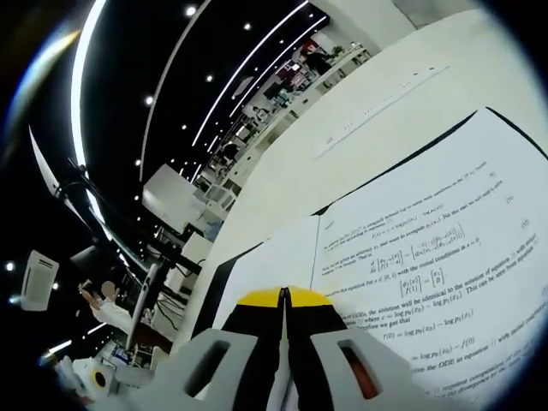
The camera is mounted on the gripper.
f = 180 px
Input: Compute the depth of pixel (355, 86) in camera coordinates. [m] Reply in plain English.
Output: Its depth is about 0.418 m.
Input: What's the distance from my viewpoint to pixel (330, 288)? [m] Reply in plain English.
Output: It's roughly 0.117 m from the lens.
Input: Estimate the camera's range to pixel (342, 122). [m] Reply in plain English.
Output: It's 0.318 m away.
Input: Compute the depth of pixel (143, 134) in camera coordinates. [m] Reply in plain English.
Output: Its depth is about 2.639 m.
Input: Tell me which of pixel (163, 168) and pixel (354, 231) sits nearer to the lens. Reply in plain English.
Output: Pixel (354, 231) is nearer the lens.
